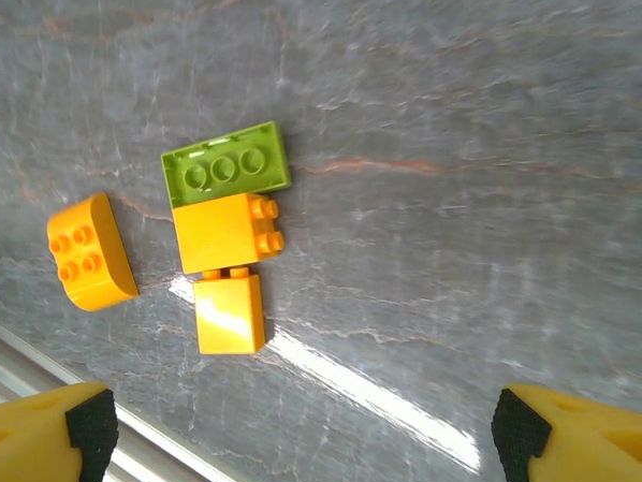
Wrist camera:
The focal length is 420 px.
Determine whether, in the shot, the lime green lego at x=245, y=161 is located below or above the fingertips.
above
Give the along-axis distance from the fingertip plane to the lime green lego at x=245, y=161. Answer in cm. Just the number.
13.9
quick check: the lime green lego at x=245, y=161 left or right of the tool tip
left
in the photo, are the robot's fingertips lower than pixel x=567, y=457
no
